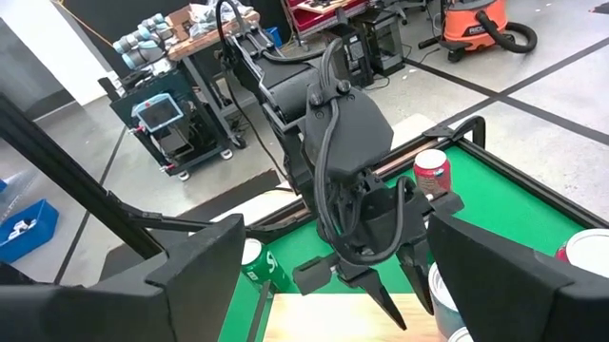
Q1. tool tip to the wooden board at <314, 317>, distance please
Reply in plain English.
A1. Distance from the claw tips to the wooden board at <314, 317> is estimated at 34.0 centimeters.

